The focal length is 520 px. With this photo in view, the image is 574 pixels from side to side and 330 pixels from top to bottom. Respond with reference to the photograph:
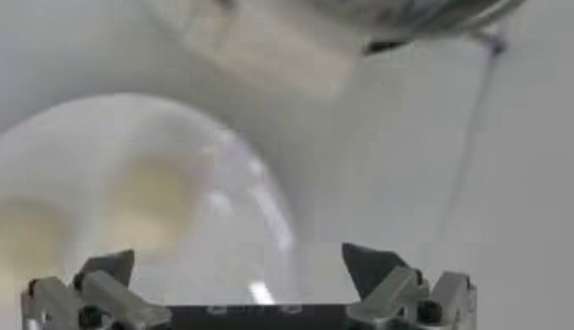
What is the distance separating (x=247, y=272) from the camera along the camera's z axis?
0.48 m

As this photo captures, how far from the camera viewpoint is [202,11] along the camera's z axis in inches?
12.32

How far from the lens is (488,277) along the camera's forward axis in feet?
2.05

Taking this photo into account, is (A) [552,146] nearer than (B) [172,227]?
No

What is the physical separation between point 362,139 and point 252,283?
0.18m

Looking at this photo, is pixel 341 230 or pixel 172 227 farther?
pixel 341 230

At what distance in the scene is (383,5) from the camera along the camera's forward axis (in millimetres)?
365

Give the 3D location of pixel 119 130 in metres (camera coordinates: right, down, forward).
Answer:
(-0.139, -0.028, 0.412)

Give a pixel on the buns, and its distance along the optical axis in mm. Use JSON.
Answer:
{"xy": [147, 200], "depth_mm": 439}

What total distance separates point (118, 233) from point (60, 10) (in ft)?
0.63

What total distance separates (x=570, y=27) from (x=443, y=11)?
1.188 ft

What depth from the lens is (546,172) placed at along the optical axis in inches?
25.65

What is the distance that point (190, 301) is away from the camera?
18.22 inches

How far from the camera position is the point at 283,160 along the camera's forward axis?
50.5 cm

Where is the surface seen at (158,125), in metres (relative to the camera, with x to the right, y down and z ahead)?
(-0.109, -0.033, 0.425)

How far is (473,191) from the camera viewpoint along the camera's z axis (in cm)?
60.5

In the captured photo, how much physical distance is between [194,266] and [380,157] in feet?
0.74

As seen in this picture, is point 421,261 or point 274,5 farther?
point 421,261
